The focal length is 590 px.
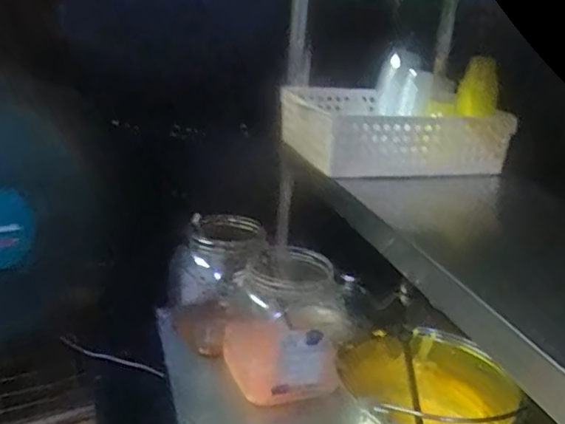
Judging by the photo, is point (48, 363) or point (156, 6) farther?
point (48, 363)

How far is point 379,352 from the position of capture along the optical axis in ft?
2.51

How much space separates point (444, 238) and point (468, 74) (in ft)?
0.76

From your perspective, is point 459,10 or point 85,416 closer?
point 459,10

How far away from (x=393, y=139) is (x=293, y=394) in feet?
1.19

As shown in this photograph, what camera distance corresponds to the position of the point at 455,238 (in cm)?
83.9

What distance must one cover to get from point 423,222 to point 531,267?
16.4 centimetres

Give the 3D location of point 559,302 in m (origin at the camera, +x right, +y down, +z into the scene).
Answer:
(0.381, 0.125, 0.810)

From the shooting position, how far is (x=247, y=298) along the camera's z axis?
810 mm

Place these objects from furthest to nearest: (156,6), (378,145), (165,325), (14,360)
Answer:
(14,360), (156,6), (165,325), (378,145)

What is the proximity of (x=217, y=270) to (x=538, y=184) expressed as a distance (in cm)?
48.3

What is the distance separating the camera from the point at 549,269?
32.32 inches

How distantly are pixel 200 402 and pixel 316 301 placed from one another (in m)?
0.23

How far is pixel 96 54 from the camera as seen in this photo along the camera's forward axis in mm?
1160

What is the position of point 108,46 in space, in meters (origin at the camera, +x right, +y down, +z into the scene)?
(-0.337, -0.322, 1.145)

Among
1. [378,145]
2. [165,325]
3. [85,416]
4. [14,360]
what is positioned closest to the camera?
[378,145]

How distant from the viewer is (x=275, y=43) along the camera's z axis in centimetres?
122.0

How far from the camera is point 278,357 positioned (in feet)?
2.52

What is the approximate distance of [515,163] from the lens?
0.83 meters

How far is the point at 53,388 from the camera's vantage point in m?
1.74

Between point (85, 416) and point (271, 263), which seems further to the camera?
point (85, 416)

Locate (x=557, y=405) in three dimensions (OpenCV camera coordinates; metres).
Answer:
(0.355, 0.250, 0.759)
